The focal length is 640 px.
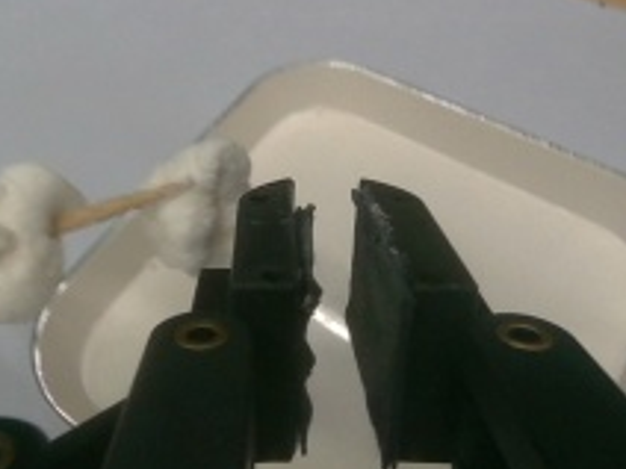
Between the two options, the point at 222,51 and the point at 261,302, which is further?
the point at 222,51

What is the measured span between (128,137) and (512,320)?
19.2 centimetres

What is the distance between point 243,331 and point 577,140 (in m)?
0.195

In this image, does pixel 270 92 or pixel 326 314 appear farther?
pixel 270 92

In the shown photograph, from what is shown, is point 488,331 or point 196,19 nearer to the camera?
point 488,331

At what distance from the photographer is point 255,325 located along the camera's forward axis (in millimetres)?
77

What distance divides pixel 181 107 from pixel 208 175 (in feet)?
0.541

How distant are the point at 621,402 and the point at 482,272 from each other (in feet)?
0.458

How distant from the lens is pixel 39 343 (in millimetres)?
174

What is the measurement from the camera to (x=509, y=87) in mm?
248

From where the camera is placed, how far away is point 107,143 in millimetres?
237

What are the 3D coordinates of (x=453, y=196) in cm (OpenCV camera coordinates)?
(4.6, -1.3, 21.8)

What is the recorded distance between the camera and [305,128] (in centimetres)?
23.6

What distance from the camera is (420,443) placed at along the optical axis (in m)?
0.079

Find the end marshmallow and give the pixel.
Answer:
(199, 202)

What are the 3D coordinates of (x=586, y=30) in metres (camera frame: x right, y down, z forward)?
(0.110, -0.083, 0.265)

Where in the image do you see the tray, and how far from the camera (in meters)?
(583,234), 0.208 meters

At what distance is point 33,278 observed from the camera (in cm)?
9.2

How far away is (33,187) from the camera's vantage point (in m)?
0.092
